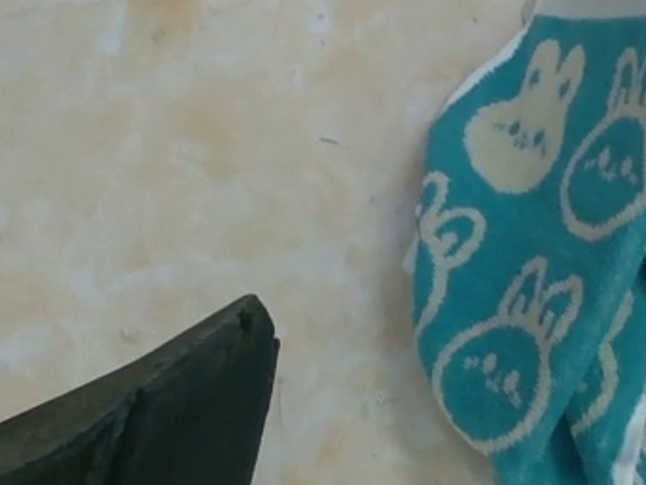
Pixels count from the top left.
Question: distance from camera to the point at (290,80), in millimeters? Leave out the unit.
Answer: 345

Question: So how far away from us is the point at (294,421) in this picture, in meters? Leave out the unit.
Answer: 0.312

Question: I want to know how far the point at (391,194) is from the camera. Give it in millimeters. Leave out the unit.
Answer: 331

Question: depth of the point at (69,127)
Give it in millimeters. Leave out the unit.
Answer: 344

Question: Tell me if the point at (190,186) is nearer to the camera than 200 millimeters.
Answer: No.

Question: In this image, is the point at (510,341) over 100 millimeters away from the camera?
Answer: Yes.

